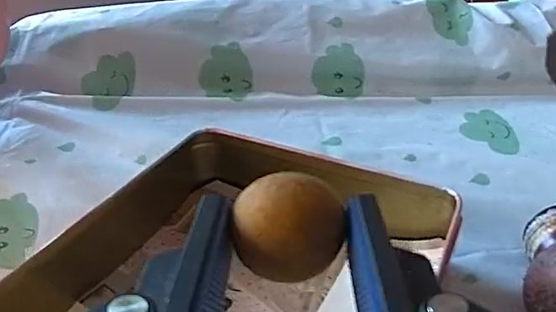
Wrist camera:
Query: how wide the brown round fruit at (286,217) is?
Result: 25 mm
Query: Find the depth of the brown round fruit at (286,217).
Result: 108 mm
